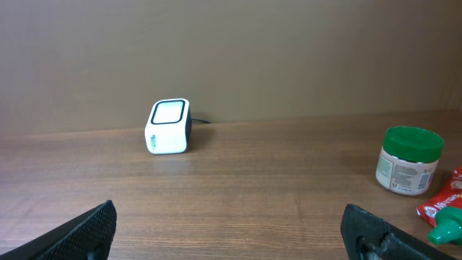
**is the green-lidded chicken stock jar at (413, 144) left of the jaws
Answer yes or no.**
no

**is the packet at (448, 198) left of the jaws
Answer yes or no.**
no

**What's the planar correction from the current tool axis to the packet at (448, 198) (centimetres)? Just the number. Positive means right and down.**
29.3, 14.2

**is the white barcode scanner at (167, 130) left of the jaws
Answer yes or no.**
yes

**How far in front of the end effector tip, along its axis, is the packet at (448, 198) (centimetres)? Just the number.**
17.5

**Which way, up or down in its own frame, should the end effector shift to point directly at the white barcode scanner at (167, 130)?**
down

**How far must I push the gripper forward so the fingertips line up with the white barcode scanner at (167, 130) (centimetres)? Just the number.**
38.1

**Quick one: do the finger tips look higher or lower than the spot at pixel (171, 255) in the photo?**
higher

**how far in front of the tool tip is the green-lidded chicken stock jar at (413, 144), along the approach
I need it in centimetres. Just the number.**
21.1

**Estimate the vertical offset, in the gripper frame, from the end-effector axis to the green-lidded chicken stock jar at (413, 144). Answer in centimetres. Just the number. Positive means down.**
8.1

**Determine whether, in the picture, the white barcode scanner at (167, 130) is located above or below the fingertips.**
above

